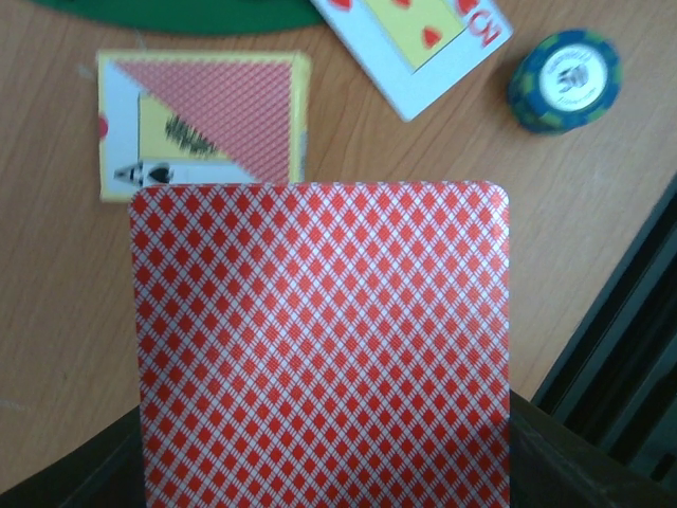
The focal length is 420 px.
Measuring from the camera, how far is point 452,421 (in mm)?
69

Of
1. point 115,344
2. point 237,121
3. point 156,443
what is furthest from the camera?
point 115,344

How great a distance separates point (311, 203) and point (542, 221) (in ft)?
0.553

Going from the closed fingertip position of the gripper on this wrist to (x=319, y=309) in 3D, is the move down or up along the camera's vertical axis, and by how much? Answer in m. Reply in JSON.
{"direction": "up", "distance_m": 0.026}

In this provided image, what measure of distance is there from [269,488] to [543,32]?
21.6 cm

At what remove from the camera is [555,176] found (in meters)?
0.196

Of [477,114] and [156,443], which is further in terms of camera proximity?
[477,114]

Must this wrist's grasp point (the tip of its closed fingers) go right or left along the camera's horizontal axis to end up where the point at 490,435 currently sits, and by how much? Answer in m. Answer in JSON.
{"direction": "right", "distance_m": 0.025}

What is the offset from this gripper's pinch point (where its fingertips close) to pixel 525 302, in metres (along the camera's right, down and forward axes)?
(0.093, -0.012, 0.107)

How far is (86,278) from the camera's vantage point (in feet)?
0.697

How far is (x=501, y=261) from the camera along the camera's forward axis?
70 mm

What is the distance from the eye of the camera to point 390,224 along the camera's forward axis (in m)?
0.067

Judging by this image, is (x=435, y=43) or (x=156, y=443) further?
(x=435, y=43)

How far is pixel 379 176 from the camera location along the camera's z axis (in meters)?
0.200

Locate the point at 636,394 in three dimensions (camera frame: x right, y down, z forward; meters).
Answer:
(0.152, 0.070, 0.206)

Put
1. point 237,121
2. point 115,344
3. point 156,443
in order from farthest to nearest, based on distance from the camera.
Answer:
point 115,344, point 237,121, point 156,443

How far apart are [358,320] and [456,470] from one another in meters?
0.030

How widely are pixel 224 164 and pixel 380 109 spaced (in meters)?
0.077

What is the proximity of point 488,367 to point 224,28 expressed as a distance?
19.5cm

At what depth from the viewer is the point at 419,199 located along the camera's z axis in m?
0.068

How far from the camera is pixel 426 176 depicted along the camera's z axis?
19.9 cm

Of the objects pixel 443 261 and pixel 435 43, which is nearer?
pixel 443 261

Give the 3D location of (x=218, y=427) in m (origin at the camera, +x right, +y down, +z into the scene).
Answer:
(-0.018, 0.027, 0.064)

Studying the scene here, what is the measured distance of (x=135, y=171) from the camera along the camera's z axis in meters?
0.185

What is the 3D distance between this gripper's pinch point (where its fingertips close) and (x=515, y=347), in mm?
141

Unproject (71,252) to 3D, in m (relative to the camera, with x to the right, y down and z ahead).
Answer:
(-0.136, -0.002, 0.211)

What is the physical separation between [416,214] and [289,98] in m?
0.130
